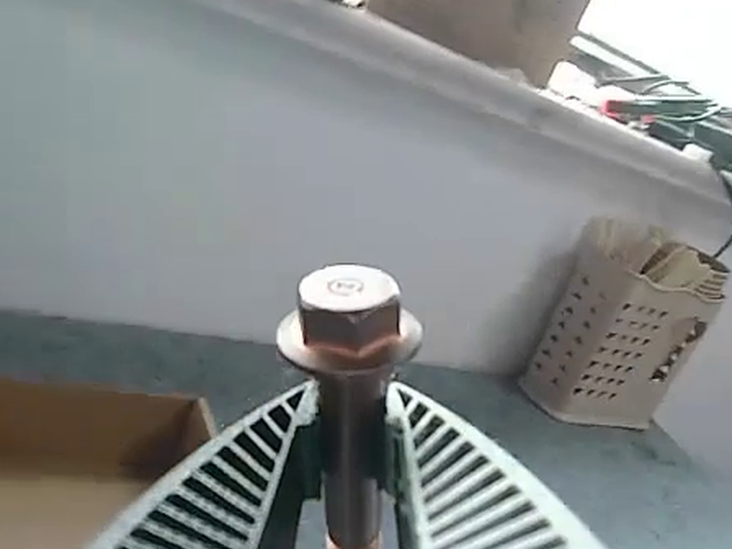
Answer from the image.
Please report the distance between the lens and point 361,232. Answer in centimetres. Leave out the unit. 58.1
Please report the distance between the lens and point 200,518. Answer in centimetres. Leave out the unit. 9.0
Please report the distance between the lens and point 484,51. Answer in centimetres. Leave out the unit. 59.1
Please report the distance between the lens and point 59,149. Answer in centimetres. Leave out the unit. 45.2
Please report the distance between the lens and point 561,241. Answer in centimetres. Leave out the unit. 68.5
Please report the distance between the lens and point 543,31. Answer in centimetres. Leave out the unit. 60.6
